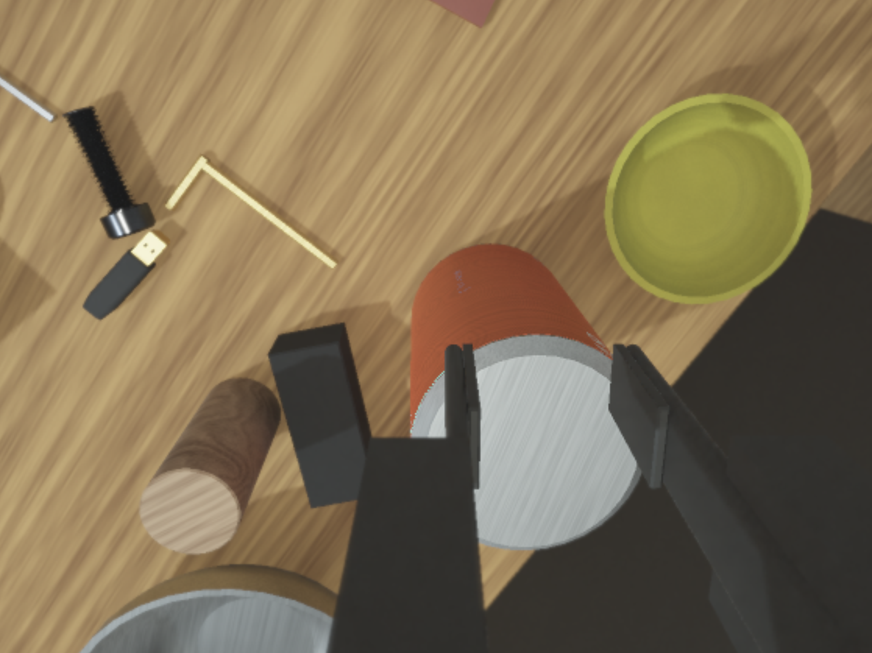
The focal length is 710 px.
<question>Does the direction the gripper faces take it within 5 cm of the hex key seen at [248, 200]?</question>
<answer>no</answer>
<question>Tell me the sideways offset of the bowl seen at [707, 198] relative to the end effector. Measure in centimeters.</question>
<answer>right: 8.7</answer>
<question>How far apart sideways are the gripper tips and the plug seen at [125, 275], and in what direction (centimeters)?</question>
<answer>left: 14.8</answer>
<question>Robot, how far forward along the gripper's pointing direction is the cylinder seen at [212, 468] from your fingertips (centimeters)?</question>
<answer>6.6</answer>
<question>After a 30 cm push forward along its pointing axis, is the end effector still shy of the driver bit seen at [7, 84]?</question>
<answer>no</answer>
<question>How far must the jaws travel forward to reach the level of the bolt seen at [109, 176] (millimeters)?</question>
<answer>124</answer>
